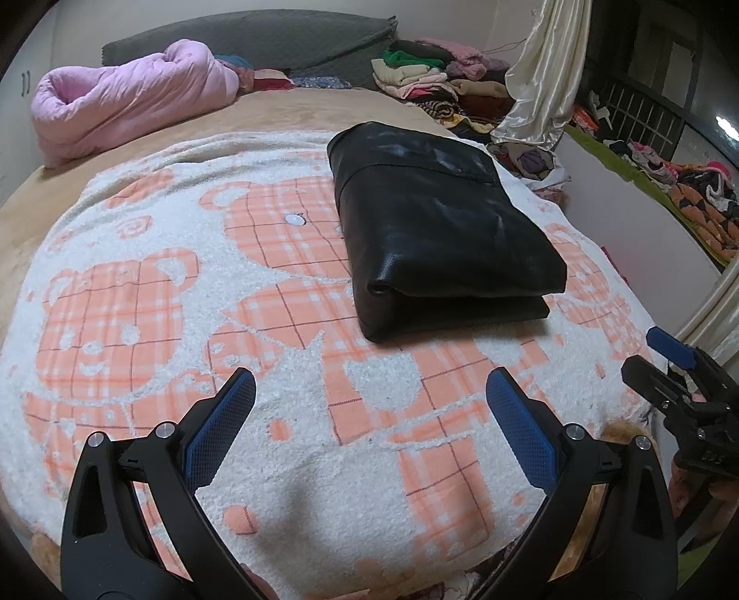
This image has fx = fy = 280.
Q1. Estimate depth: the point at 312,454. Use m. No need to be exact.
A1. 0.16 meters

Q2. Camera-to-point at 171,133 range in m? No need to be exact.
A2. 0.61 meters

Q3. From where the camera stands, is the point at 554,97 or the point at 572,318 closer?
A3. The point at 572,318

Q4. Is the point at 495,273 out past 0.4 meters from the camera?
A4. No

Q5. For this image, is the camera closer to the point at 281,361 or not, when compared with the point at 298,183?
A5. Yes

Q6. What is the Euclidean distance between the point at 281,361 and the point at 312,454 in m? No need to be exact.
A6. 0.08 meters

